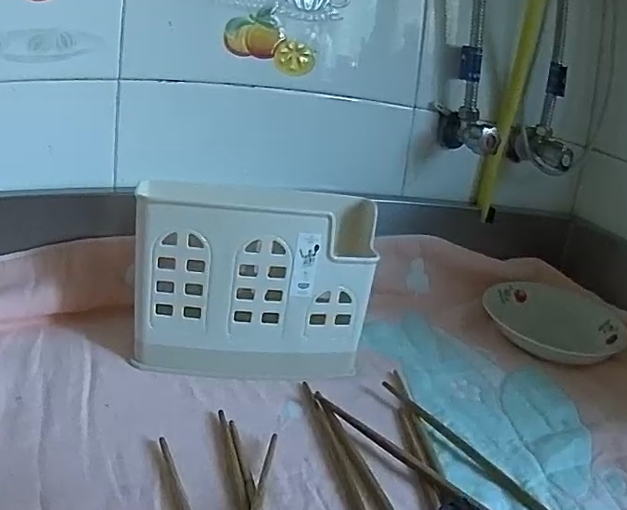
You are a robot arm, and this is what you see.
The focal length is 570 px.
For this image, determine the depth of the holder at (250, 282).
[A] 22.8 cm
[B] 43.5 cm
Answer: B
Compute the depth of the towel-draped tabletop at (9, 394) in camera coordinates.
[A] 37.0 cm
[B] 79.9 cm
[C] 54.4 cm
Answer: A
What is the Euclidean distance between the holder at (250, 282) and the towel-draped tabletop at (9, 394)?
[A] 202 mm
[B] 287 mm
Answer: A
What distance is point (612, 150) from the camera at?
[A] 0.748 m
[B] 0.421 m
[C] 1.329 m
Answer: A
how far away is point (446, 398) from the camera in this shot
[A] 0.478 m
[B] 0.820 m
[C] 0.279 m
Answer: A
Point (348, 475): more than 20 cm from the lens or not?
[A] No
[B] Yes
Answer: B
